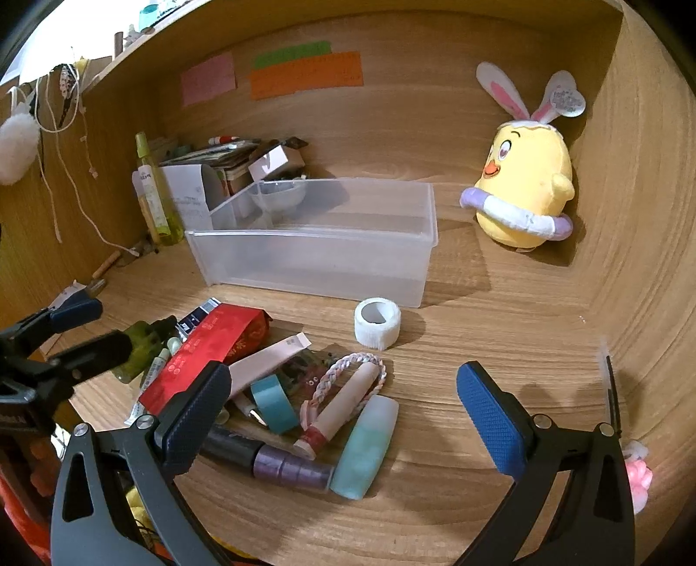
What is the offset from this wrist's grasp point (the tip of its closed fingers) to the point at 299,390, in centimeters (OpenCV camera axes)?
(-3.2, 3.5, 5.0)

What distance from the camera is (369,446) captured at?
0.141 metres

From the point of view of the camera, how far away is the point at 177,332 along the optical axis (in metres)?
0.229

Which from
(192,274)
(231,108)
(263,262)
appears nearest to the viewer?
(263,262)

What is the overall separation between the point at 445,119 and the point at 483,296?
28.7 cm

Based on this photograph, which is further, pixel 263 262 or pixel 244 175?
pixel 244 175

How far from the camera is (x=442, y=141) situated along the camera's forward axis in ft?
1.193

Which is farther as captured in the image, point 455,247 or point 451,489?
point 455,247

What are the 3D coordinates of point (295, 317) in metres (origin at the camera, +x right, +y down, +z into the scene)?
(-0.046, 0.027, 0.254)

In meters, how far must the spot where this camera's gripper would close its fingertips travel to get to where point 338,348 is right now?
0.092

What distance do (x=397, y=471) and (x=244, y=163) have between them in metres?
0.462

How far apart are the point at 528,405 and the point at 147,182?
0.571m

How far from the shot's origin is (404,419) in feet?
0.542

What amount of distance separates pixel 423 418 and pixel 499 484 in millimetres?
75

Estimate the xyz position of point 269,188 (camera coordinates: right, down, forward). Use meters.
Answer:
(-0.111, -0.151, 0.372)

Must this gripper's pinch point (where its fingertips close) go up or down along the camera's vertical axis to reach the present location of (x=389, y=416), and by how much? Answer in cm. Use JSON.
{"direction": "down", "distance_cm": 4.5}

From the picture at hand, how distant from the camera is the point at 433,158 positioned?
1.268ft

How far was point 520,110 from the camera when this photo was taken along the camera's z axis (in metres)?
0.251

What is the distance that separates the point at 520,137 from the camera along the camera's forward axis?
0.232 meters

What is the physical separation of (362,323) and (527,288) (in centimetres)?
20.2

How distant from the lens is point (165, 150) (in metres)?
0.414

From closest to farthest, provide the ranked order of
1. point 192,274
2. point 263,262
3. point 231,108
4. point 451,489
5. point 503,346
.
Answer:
point 451,489
point 503,346
point 263,262
point 192,274
point 231,108

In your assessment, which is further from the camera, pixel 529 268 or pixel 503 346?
pixel 529 268

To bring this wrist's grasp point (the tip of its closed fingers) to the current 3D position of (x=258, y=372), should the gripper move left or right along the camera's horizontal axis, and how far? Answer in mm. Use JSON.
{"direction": "left", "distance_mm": 59}

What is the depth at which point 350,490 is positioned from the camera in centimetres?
12.0

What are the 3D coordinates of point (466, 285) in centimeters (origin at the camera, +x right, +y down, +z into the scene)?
(13.3, -0.4, 26.9)

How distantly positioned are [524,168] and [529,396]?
24.1cm
